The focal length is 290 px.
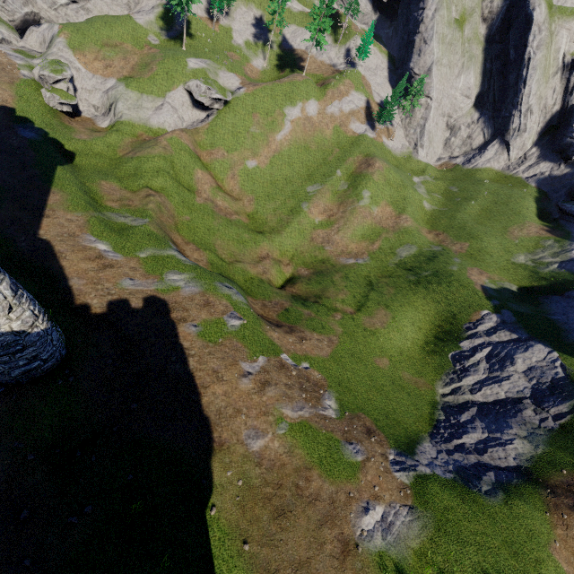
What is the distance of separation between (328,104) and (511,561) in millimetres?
65591

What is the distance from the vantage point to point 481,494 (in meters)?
19.0

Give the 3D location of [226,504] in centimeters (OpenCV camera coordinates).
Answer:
(-314, 1128, 1489)

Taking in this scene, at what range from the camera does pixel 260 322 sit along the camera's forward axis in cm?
2709

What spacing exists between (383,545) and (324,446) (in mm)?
5637

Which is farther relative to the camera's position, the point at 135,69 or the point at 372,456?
the point at 135,69

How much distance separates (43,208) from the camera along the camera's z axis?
87.5 feet

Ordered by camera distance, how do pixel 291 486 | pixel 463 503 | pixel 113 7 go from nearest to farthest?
1. pixel 291 486
2. pixel 463 503
3. pixel 113 7

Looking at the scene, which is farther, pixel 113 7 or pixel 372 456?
pixel 113 7

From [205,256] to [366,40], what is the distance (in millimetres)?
56850

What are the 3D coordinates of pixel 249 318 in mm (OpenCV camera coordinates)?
(-3414, 2921, 26328)

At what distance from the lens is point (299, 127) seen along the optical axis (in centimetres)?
5384

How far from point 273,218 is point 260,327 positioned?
2489 cm

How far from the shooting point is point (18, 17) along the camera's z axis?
156 feet

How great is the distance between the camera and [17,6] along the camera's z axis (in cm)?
4650

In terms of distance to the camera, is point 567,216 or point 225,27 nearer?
point 567,216

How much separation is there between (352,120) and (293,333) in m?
49.3

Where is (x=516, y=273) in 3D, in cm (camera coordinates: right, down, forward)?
(3411, -194, 4272)

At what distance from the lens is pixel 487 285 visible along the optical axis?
38844mm

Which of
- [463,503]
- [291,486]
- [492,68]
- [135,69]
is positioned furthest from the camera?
[492,68]

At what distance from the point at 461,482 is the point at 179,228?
36.4 meters

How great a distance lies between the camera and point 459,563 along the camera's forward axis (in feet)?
52.1

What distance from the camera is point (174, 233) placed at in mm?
34188
